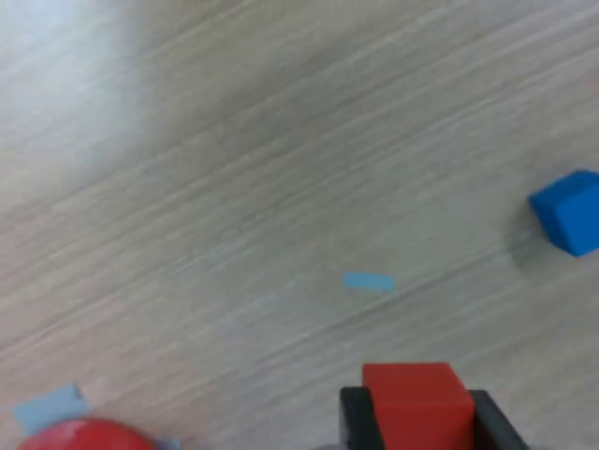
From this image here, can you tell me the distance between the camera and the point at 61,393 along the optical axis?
26.9 centimetres

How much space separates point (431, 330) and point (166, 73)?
0.538ft

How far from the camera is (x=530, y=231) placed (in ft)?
0.846

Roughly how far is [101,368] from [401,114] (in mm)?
177

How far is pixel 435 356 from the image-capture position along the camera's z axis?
27.1 centimetres

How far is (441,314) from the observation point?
0.266 metres

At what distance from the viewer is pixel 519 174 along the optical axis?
252 mm

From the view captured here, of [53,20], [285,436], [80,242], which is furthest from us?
[285,436]

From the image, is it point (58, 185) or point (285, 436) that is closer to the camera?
point (58, 185)

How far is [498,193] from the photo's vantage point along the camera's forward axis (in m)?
0.253

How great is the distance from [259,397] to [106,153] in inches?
5.18

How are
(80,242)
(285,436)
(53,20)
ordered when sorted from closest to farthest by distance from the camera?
(53,20), (80,242), (285,436)

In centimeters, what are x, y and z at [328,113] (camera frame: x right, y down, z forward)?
(1.3, -4.8, 24.3)

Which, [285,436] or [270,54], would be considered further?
[285,436]

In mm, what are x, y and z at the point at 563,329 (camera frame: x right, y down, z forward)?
(124, 48, 269)

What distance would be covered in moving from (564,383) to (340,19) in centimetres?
19.8

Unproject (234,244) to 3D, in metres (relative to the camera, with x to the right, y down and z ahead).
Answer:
(-0.029, 0.008, 0.255)

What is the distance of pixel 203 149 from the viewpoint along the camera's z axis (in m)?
0.245

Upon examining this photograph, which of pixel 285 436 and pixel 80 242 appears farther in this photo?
pixel 285 436

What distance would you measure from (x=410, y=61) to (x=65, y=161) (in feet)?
0.494

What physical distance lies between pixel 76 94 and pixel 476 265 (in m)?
0.188

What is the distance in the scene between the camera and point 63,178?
24.5 centimetres

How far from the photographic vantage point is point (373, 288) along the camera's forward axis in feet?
0.859
